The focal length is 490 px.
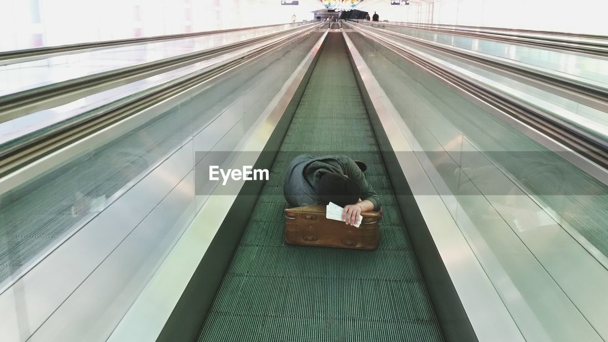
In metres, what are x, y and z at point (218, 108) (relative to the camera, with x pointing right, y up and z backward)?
(-0.66, 0.49, -3.79)

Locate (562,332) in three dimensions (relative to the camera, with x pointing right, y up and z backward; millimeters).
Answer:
(835, -520, -1588)

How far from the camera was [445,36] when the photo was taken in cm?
952

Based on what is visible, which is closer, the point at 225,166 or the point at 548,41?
the point at 225,166

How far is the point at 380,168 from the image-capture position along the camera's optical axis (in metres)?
5.36

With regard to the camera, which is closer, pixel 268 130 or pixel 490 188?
pixel 490 188

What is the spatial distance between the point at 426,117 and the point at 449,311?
6.98ft

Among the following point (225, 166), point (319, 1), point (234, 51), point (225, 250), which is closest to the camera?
point (225, 250)

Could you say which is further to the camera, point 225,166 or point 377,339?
point 225,166

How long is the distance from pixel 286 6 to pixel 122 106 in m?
71.6

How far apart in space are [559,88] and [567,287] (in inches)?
44.3

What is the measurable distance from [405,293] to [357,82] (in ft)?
28.4

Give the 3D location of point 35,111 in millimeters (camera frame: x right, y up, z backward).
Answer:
(-846, 186, -1542)

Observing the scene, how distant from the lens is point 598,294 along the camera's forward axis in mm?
1429

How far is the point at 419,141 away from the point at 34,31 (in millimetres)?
13811

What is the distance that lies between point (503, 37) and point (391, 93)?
2182 mm

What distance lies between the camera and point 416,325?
269 cm

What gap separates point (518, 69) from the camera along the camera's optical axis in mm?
3155

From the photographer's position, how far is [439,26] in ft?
53.9

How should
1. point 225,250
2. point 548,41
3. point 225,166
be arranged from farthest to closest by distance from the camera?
point 548,41 > point 225,166 > point 225,250

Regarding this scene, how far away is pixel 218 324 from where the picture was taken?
2.68 m

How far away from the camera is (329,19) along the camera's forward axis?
66.6 metres

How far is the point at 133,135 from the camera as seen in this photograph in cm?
220
